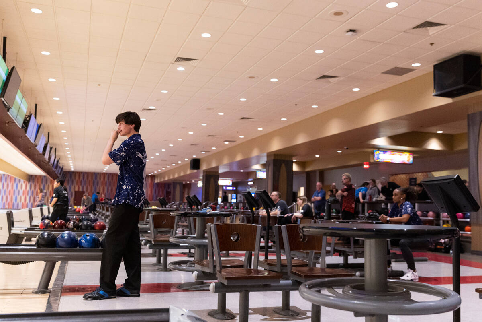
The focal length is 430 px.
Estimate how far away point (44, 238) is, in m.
3.889
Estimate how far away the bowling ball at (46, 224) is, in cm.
535.9
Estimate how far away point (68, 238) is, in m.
3.941
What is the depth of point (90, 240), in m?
3.969
